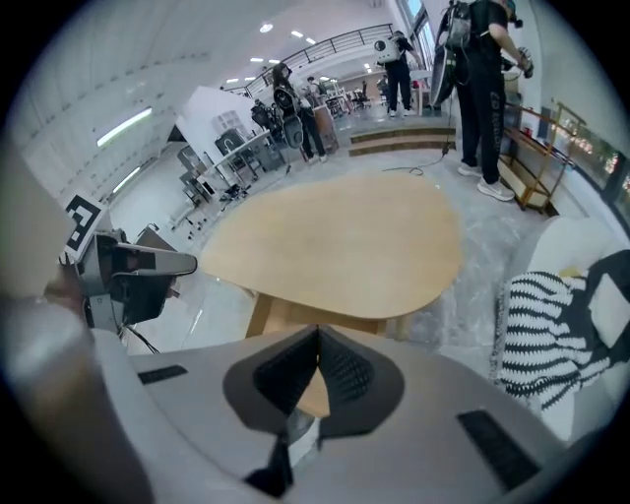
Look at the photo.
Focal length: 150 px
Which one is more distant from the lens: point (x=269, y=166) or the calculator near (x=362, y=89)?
Calculator not visible
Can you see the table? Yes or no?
Yes
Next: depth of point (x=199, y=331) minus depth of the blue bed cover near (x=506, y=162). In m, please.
No blue bed cover in view
